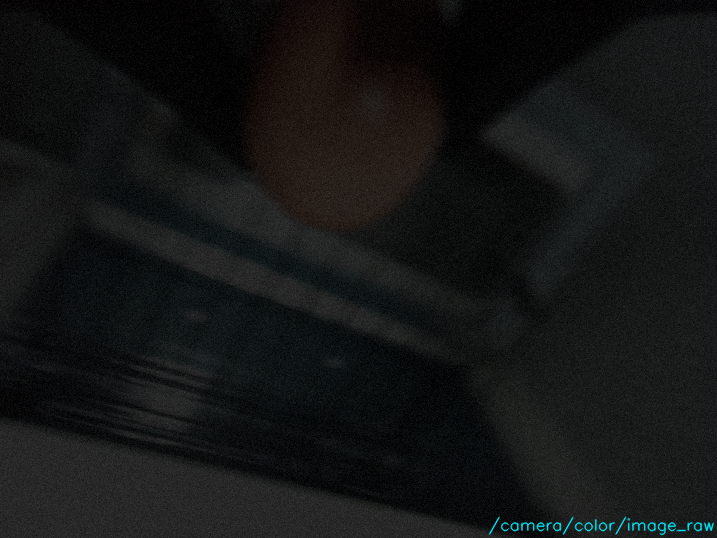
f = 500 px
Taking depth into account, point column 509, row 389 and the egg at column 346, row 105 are 29.3 centimetres apart.
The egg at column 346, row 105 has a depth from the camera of 8.4 centimetres.
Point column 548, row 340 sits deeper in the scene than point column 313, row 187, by 32.2 centimetres.
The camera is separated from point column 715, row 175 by 36.8 centimetres.
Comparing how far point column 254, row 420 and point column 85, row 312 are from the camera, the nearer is point column 85, row 312.
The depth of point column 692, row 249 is 39.7 centimetres.
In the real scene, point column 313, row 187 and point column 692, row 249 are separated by 40.9 centimetres, point to point.
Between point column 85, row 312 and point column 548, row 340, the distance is 34.3 centimetres.
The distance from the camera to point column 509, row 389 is 33.5 centimetres.
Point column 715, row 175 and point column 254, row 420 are 38.0 centimetres apart.
